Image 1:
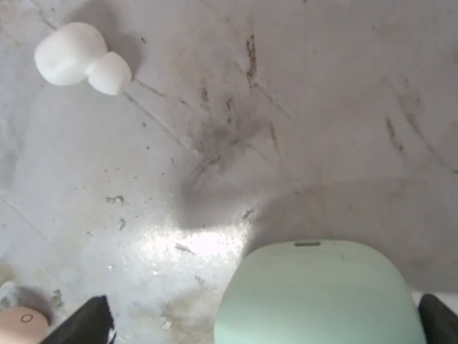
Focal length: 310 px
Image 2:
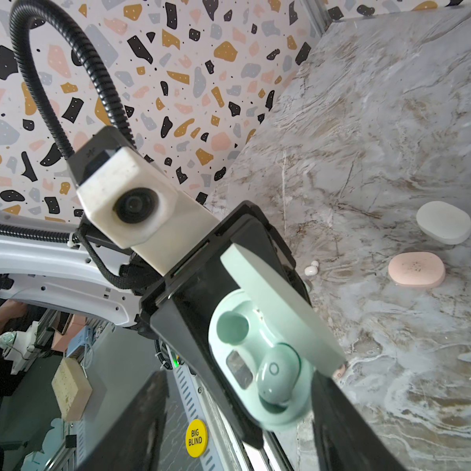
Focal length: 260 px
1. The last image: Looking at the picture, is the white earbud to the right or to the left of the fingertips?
right
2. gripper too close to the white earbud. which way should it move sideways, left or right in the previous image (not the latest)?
right
